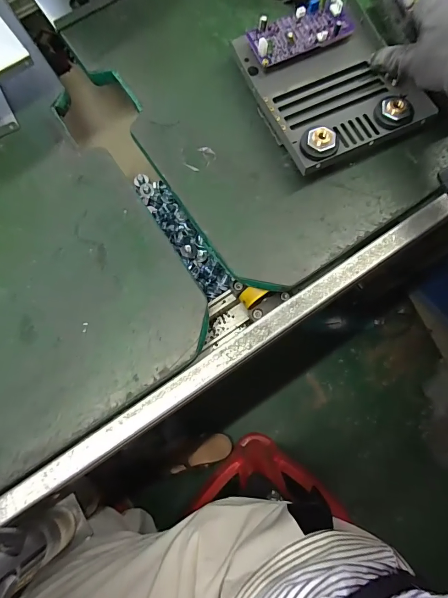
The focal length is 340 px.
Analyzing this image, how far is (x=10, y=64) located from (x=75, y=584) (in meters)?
0.61

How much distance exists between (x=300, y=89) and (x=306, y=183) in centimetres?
11.3

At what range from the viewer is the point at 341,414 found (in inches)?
39.85

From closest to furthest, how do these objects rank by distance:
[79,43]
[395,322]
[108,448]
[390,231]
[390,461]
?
[108,448], [390,231], [79,43], [390,461], [395,322]

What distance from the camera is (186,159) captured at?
1.213 ft

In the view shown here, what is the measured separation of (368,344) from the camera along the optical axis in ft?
3.40

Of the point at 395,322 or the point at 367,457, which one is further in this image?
the point at 395,322

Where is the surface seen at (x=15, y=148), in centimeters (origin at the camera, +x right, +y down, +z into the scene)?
(-23.2, -16.7, 38.4)

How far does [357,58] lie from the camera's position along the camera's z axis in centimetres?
38.6

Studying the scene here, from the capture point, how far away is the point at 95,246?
1.147 ft

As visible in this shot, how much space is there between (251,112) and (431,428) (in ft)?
3.25

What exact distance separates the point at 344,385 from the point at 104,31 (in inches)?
38.55

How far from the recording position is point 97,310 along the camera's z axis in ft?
1.09

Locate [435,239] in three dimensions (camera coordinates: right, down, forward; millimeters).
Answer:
(400, -112, 639)

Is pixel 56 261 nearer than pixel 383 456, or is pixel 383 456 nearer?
pixel 56 261

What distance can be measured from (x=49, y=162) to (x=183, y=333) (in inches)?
9.63

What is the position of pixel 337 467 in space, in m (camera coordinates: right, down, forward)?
(0.334, 0.494, 0.994)

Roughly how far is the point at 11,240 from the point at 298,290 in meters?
0.30

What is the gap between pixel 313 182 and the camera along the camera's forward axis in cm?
36.4

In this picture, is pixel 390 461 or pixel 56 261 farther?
pixel 390 461

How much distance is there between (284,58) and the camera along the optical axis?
37.2cm

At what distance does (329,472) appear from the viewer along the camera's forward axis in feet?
3.26

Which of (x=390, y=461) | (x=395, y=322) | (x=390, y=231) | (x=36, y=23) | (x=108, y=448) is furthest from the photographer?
(x=395, y=322)
